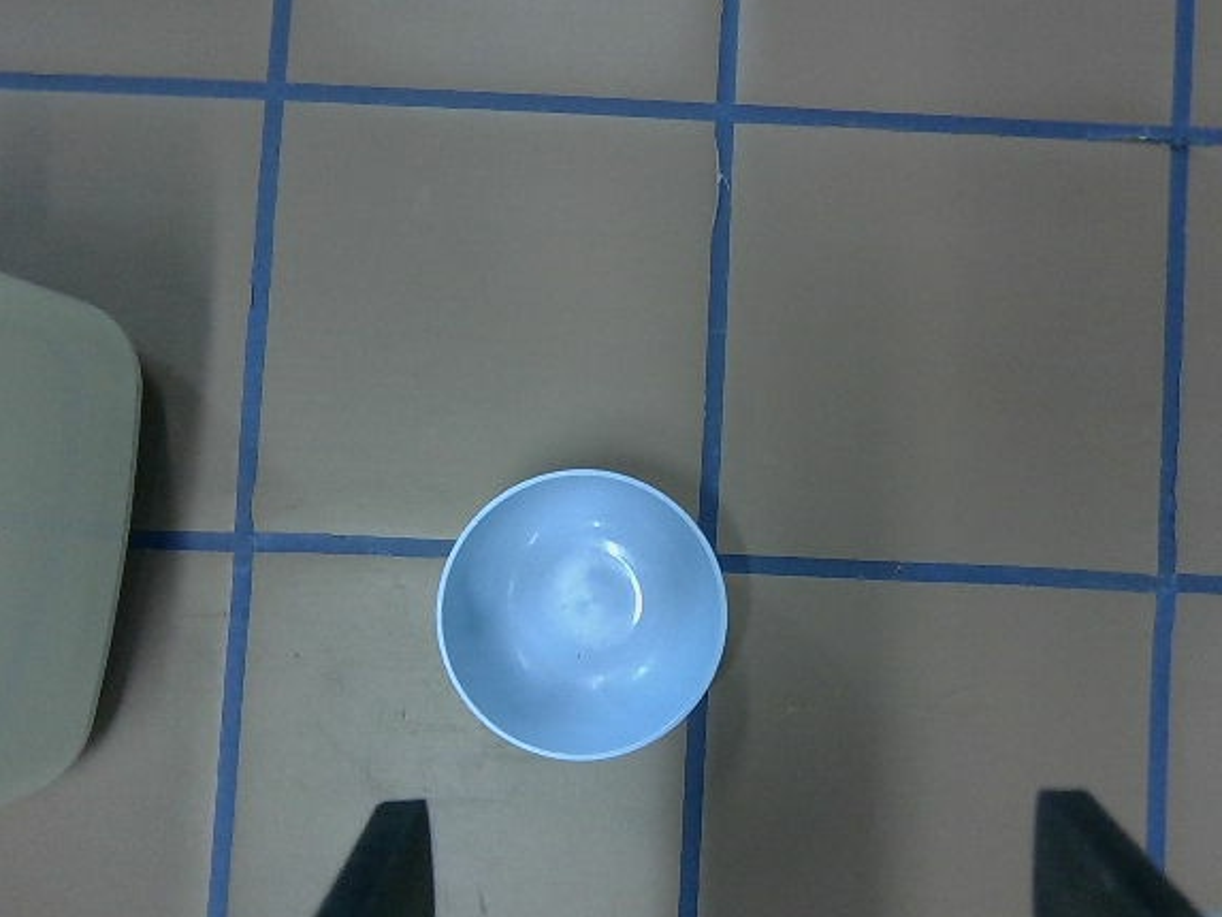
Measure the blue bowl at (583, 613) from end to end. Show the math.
True size ≈ 13.7 cm
Endpoints: (582, 470), (582, 760)
Size in the image = 760 − 470 = 290 px
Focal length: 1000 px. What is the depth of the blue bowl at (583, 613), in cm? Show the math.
Depth = focal length × true size ÷ size in the image = 1000 × 13.7 ÷ 290 = 47.2 cm
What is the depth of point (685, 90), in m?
0.51
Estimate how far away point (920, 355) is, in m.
0.51
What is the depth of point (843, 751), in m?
0.51
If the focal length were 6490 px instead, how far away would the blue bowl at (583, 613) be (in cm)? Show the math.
Depth = focal length × true size ÷ size in the image = 6490 × 13.7 ÷ 290 = 306.6 cm
